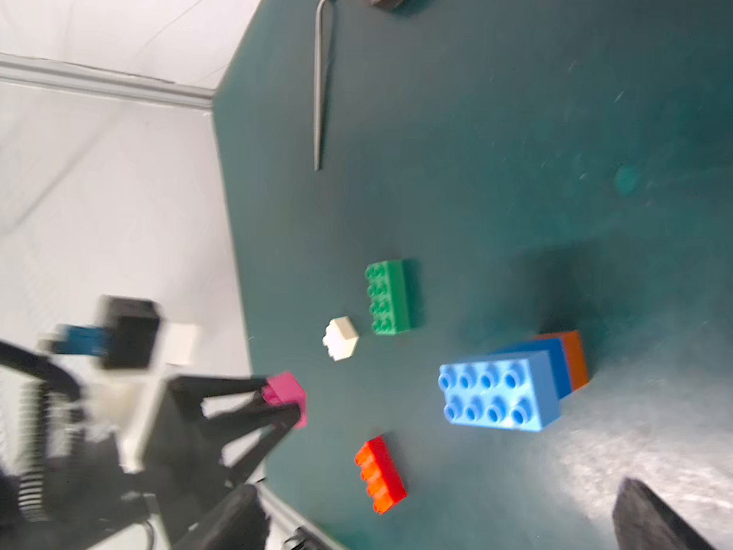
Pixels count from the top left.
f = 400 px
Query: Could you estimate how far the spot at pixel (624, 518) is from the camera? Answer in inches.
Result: 3in
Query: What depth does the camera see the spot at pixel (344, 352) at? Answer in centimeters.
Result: 47cm
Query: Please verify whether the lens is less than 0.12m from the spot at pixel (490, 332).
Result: no
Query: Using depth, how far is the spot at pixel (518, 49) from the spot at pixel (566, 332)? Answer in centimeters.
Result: 18cm
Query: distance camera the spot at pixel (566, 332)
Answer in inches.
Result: 9in
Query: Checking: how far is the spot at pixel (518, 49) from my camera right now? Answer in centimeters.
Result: 26cm
